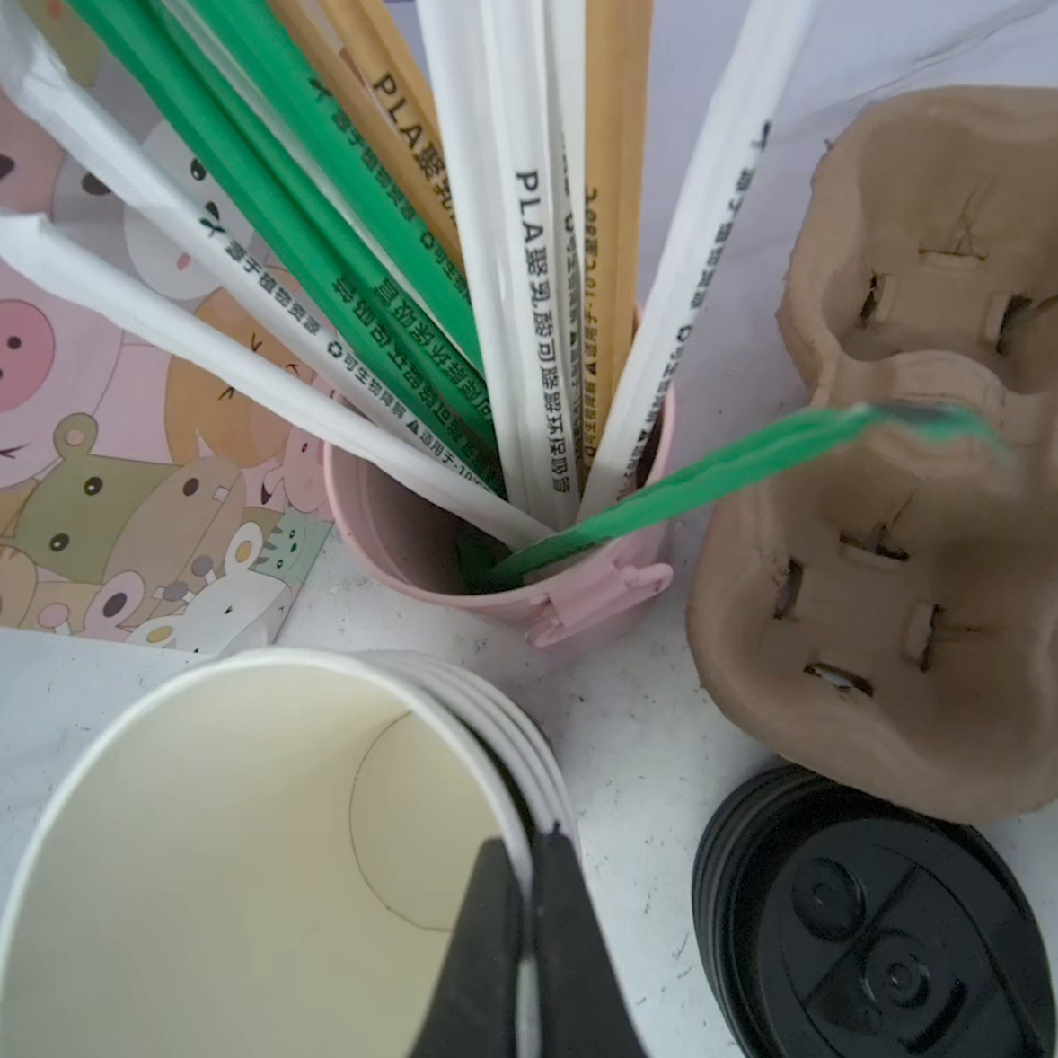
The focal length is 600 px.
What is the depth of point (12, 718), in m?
0.311
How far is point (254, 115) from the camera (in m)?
0.134
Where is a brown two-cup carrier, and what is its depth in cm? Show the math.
Position in the image: (947, 448)
Edge pixels: (874, 794), (1008, 86)
Apparent size = sqrt((1008 - 874)^2 + (794 - 86)^2) = 721 px
Real size: about 21.9 cm
Depth = focal length * real size / apparent size = 600 * 21.9 / 721 = 18.2 cm
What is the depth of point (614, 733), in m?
0.239
